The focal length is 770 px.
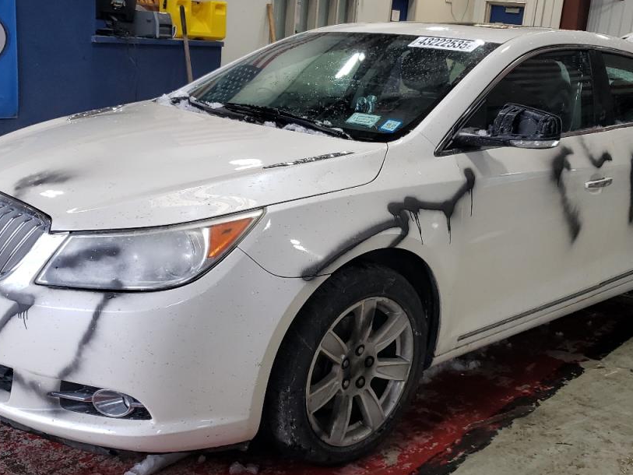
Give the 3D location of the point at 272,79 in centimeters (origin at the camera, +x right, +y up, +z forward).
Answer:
(-18, 66, 323)

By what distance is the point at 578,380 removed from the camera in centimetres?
336

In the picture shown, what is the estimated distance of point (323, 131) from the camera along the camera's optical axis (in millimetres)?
2654

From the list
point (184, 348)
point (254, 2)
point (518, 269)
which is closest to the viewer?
point (184, 348)

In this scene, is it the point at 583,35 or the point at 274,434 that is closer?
the point at 274,434

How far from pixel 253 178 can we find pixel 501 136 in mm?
953

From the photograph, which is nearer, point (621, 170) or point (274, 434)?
point (274, 434)

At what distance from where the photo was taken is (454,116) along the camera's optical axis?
266 centimetres

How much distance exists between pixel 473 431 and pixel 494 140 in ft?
3.52

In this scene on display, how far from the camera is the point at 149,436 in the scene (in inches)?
79.6

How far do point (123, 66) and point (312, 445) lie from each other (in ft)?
17.0

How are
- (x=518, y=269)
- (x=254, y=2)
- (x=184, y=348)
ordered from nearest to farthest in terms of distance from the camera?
(x=184, y=348) → (x=518, y=269) → (x=254, y=2)

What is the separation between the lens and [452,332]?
274 cm

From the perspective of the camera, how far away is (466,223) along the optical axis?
2634mm

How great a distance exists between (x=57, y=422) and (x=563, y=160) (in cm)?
208

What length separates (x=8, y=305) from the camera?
204cm

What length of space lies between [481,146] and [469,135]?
0.08m

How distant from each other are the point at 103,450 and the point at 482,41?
202 centimetres

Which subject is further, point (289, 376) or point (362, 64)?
point (362, 64)

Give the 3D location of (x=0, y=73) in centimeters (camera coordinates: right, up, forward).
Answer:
(-232, 120, 575)

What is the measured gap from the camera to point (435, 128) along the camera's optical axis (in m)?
2.61

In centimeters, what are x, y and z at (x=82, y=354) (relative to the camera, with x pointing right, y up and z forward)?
(-59, -30, 197)

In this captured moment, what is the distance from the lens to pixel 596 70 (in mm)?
3334
